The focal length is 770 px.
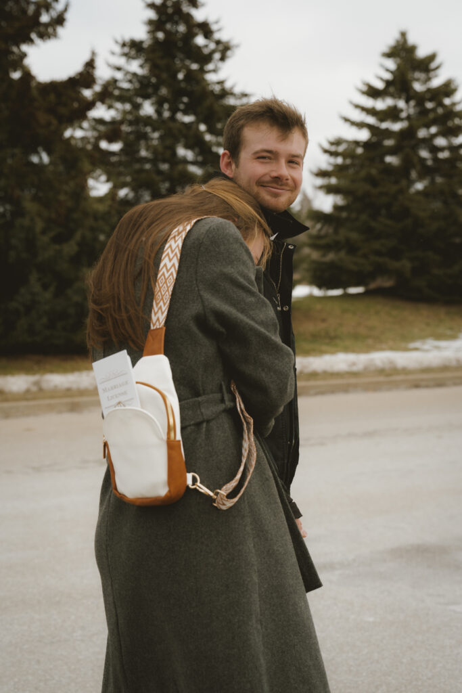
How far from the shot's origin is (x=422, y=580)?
4.25 m

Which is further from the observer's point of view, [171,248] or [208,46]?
[208,46]

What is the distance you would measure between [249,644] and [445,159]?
2678 centimetres

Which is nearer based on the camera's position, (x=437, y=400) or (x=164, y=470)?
(x=164, y=470)

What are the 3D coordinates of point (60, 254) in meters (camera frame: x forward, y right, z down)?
(14.59, -3.23, -1.74)

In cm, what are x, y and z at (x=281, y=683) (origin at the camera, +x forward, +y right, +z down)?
(168, 11, 74)

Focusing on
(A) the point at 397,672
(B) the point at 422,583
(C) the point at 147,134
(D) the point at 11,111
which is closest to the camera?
(A) the point at 397,672

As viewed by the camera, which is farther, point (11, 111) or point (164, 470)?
point (11, 111)

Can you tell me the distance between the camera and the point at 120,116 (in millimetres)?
21984

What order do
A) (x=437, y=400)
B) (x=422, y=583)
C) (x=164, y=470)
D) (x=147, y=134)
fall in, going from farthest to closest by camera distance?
(x=147, y=134) > (x=437, y=400) > (x=422, y=583) > (x=164, y=470)

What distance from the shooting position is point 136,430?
63.0 inches

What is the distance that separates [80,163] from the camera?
15148 millimetres

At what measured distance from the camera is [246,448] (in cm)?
170

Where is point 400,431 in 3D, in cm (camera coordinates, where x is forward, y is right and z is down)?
(853, 188, 94)

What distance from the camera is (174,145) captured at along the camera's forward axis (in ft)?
64.5

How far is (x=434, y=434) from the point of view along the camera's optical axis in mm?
8289

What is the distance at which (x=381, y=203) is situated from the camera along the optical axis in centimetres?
2534

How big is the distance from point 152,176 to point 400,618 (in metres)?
16.7

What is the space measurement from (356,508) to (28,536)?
7.60 ft

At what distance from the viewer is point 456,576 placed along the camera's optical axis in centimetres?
430

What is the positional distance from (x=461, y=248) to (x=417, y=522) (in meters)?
22.2

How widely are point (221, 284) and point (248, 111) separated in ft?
2.16

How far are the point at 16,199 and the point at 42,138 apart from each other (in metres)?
1.40
